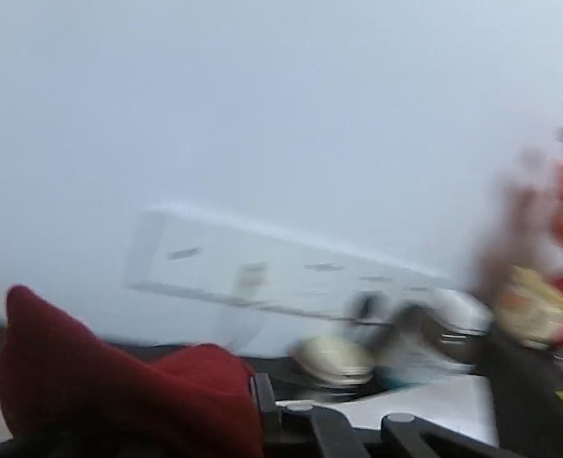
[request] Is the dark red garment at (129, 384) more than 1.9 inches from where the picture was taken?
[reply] Yes
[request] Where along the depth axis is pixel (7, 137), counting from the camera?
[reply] Roughly 15.1 inches
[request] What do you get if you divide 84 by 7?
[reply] Dividing 84 by 7 gives 12.
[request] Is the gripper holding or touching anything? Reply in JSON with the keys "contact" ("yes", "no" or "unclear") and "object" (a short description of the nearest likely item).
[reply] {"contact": "unclear", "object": "dark red cloth"}
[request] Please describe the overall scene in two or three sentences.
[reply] A dark red piece of cloth is in the lower left, next to black gripper parts at the bottom edge. Behind them, a long white strip that looks like a power strip or socket panel runs along a pale wall, with blurry jars or containers below it. More blurred items, some of them red and yellowish, are at the right edge.
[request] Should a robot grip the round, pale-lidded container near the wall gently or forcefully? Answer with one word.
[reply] Gently
